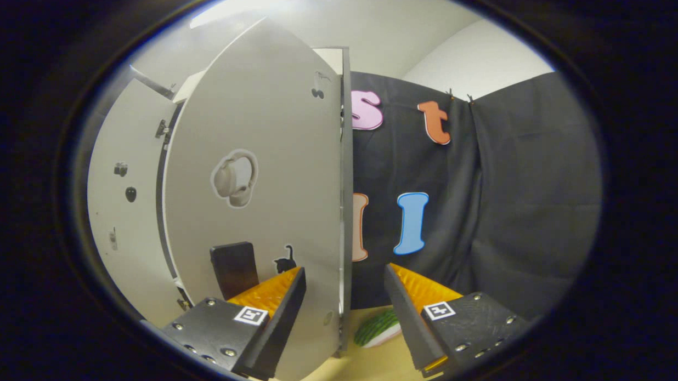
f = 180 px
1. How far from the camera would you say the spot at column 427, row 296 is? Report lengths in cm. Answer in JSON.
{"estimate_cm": 8.2}
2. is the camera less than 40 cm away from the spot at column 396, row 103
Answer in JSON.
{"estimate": false}
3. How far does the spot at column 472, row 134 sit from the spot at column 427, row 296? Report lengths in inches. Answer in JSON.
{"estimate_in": 42.2}
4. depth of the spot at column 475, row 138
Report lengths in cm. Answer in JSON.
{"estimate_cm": 74.8}
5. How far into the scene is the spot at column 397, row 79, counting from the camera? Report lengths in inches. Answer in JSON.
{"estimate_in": 28.6}
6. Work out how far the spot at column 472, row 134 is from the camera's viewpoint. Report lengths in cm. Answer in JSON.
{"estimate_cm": 74.8}
